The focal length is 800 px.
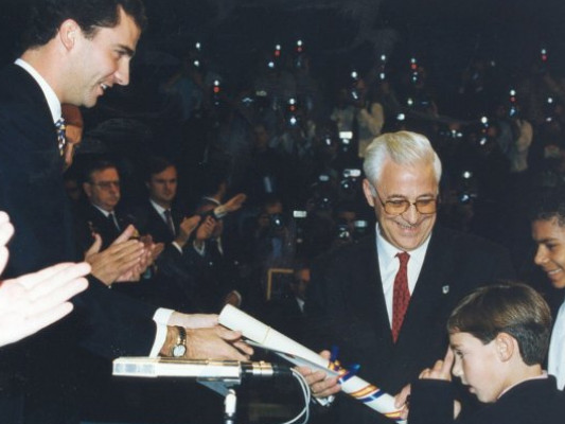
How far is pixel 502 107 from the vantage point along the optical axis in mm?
7409

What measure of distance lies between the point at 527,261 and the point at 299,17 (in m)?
3.85

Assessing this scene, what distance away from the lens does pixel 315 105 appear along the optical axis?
7038 millimetres

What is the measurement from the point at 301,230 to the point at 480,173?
197cm

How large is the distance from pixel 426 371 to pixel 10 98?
4.15 feet

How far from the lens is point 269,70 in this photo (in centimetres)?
683

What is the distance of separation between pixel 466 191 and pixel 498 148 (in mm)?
642

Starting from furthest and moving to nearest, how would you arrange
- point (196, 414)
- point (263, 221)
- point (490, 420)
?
point (263, 221)
point (196, 414)
point (490, 420)

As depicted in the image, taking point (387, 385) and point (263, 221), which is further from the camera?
point (263, 221)

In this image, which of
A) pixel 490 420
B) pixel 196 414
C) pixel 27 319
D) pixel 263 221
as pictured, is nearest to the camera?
pixel 27 319

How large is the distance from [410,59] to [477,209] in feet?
5.40

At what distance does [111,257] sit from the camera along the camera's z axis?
265cm

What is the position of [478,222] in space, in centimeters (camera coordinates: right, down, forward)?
(171, 9, 691)

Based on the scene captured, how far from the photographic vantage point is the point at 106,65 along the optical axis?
2.23 meters

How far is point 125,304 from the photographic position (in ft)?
7.36

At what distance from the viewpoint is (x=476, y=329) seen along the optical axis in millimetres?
2010

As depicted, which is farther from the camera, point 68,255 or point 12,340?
point 68,255

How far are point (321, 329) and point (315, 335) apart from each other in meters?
0.03

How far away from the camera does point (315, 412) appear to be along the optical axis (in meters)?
4.34

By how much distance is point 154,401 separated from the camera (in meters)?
4.60

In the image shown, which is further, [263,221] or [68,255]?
[263,221]

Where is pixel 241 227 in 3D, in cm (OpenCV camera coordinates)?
(-31, 11, 590)

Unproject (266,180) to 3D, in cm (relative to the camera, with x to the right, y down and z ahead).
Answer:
(-13, -25, 643)
